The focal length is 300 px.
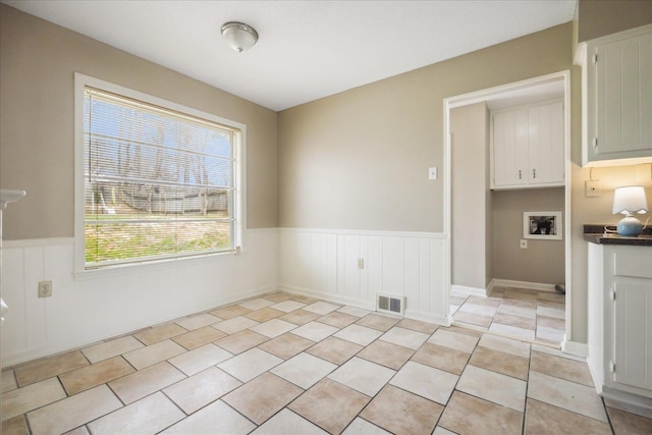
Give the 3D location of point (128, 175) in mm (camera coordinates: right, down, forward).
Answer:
(-1801, -382, 2717)

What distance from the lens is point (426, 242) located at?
9.61 ft

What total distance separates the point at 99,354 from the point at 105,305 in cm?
42

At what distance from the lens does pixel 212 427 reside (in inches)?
59.1

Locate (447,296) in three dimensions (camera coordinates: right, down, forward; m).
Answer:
(1.16, 0.76, 2.83)

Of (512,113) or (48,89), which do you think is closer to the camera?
(48,89)

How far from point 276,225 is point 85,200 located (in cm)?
216

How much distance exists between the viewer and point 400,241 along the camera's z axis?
309 cm

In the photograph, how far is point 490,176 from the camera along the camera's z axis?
162 inches

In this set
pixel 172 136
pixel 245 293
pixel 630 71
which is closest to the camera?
pixel 630 71

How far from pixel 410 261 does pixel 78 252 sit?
291 cm

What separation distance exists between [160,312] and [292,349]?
1.46m

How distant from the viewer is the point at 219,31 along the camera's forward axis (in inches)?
93.0

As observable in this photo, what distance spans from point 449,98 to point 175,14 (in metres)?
2.38

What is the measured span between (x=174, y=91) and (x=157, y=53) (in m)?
0.38

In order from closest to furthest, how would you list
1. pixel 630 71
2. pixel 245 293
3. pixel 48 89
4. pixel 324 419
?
pixel 324 419 → pixel 630 71 → pixel 48 89 → pixel 245 293

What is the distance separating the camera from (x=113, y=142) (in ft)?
8.58

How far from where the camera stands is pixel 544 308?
3.34 meters

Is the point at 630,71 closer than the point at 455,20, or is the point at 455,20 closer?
the point at 630,71

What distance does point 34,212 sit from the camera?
7.14 ft

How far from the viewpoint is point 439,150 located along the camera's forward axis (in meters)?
2.86

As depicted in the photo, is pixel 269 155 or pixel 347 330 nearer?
pixel 347 330

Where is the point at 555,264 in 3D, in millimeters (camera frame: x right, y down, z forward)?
(3093, 631, 4004)
